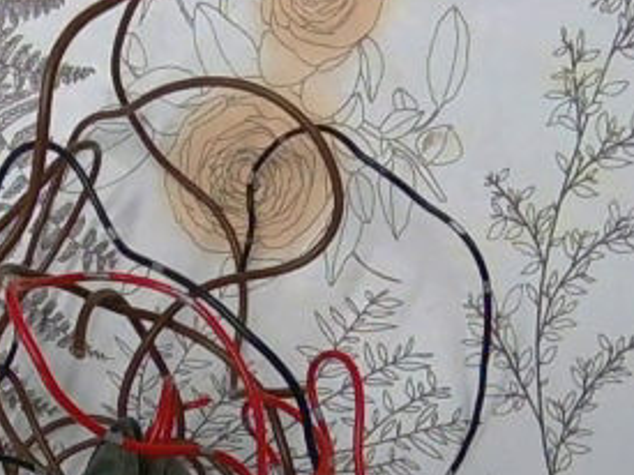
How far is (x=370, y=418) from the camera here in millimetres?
204

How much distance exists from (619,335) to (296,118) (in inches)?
3.26

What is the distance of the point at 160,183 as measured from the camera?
0.691 feet

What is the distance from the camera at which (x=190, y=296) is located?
208mm

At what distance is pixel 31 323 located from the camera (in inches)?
8.29

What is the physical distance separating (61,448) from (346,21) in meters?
0.118

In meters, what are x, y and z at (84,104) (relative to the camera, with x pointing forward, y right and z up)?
(0.213, -0.055, 0.031)

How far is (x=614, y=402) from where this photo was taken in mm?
201

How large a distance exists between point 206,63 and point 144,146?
23 mm

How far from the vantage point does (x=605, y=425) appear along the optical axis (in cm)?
20.1

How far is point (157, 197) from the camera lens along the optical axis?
21.0 cm

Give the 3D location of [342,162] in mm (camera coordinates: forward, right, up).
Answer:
(208, 5, 16)

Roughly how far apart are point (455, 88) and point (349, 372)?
0.065 m

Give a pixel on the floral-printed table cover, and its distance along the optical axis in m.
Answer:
(632, 77), 0.206 m

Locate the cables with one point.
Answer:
(171, 388)

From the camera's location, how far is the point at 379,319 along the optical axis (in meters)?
0.205
